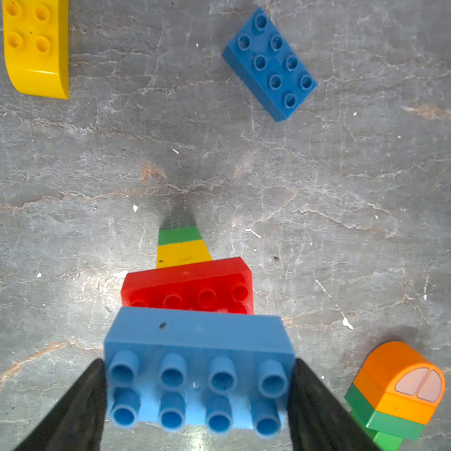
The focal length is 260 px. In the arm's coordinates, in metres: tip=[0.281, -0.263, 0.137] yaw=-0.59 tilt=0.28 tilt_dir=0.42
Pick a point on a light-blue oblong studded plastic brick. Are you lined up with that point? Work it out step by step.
Light-blue oblong studded plastic brick: pixel (196, 335)
Where the gripper would land: (197, 368)
Gap right in the image ≈ 0.000 m
Gap up in the image ≈ 0.014 m
Image right, in the arm's axes = (cos(yaw), sin(yaw)) = (cos(-0.59), sin(-0.59)) = (0.831, -0.556)
Image up, in the arm's axes = (-sin(yaw), cos(yaw)) = (0.556, 0.831)
Move = gap right * image right + gap up * image up = 0.000 * (0.831, -0.556) + 0.014 * (0.556, 0.831) = (0.008, 0.012) m
Target = tip + move = (0.281, -0.263) + (0.008, 0.012) = (0.289, -0.251) m
Distance to move = sqrt(0.008^2 + 0.012^2) = 0.014 m
Lined up (within 0.02 m)? 0.014 < 0.02, so yes
